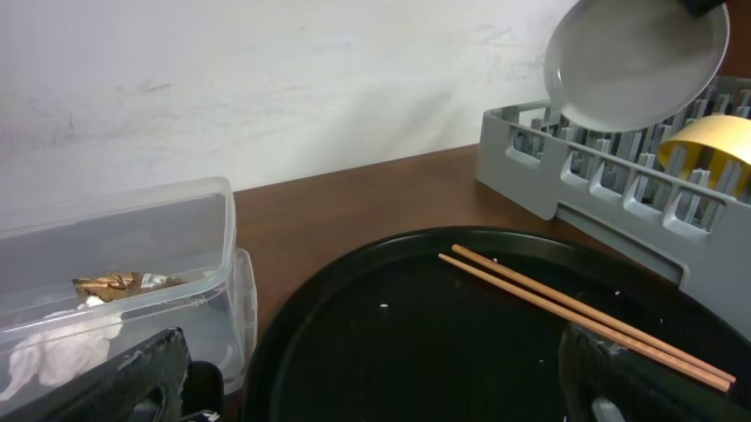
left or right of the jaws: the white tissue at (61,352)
Left
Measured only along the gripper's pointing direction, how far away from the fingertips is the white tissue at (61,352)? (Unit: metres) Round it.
Around 0.14 metres
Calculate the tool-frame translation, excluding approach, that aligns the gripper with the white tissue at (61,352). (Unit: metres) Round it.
0.24 metres to the left and 0.15 metres down
